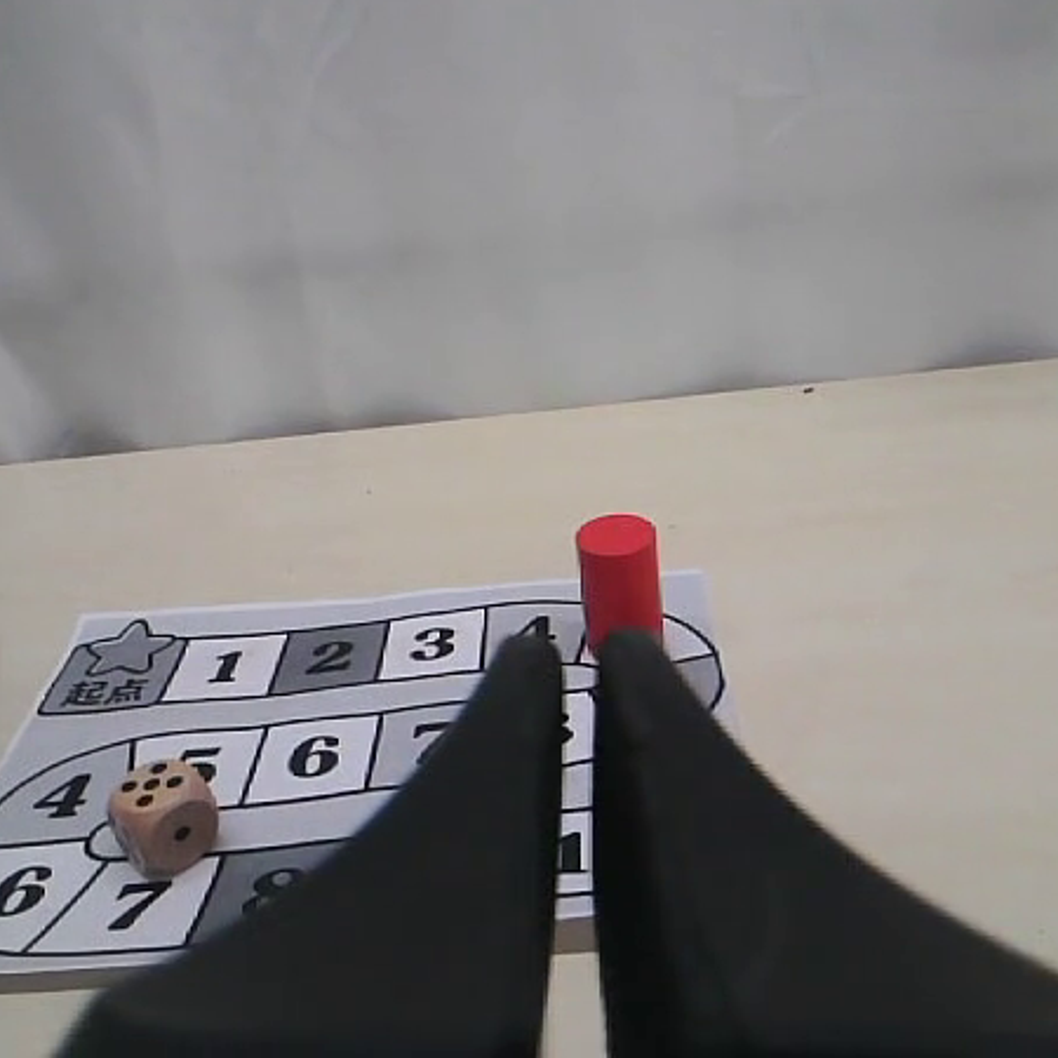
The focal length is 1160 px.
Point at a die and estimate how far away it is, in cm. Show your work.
Position in the image: (163, 814)
Edge pixels: (136, 770), (194, 864)
Size in pixels = √((194 − 136)² + (864 − 770)²) = 110 px
True size ≈ 3.9 cm
Distance from the camera = focal length × true size / size in pixels = 1160 × 3.9 / 110 = 41.1 cm
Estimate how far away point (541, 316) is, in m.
0.718
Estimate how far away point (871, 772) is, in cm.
41.5
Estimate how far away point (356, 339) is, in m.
0.724
